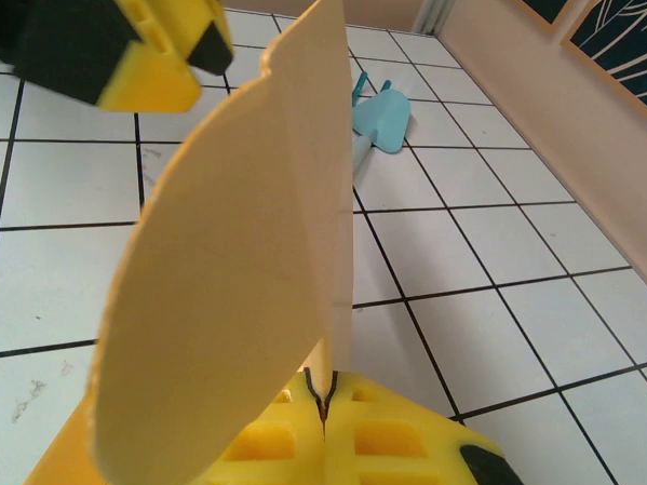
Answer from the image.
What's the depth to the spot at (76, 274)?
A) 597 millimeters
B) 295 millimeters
B
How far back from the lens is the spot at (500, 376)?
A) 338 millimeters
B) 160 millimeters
A
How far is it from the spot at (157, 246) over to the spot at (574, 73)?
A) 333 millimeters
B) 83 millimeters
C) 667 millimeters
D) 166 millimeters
C
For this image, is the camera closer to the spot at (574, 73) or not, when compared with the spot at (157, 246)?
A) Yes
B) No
B
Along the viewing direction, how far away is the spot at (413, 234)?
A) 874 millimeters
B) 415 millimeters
B
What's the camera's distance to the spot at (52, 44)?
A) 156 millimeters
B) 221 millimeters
A
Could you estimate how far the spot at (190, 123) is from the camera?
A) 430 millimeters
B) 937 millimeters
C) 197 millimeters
A
